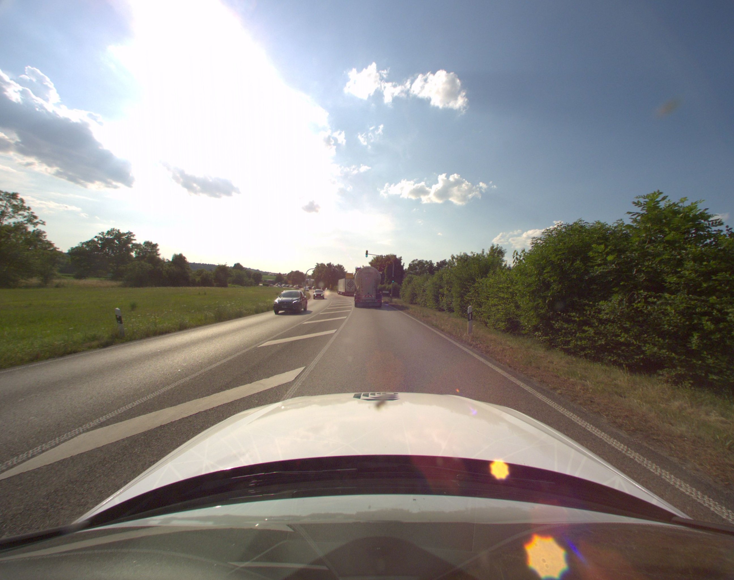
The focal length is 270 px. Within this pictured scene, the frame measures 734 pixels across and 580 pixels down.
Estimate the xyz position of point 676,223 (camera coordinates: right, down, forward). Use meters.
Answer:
(5.35, -1.13, 4.82)

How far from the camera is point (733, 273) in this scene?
4.15 meters

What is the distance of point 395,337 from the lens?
8984mm

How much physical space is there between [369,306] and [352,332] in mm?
15959

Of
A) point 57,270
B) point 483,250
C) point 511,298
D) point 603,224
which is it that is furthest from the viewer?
point 57,270

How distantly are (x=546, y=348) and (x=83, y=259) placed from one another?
337 feet

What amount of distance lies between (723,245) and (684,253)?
0.62 m

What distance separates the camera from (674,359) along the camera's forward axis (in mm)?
4811

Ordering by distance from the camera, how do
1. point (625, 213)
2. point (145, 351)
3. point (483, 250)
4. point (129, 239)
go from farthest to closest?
point (129, 239) > point (483, 250) > point (145, 351) > point (625, 213)

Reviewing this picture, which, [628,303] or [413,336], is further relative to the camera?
[413,336]

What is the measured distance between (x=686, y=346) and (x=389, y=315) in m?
13.5

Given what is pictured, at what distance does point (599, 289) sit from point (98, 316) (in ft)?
64.8

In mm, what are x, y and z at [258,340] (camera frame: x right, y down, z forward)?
(-3501, 1591, 8433)

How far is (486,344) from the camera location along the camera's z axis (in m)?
7.29

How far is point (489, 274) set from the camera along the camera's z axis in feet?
46.9

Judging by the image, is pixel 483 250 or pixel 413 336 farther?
pixel 483 250

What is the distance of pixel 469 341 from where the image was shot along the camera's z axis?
25.8 feet

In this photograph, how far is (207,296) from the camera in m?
29.4

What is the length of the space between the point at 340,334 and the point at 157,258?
7741 centimetres

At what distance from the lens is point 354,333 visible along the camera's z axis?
10.0 meters

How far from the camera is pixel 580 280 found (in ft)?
22.3

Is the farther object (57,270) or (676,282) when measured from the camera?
(57,270)

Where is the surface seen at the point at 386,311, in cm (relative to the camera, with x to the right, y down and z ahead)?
(111, 169, 2039)
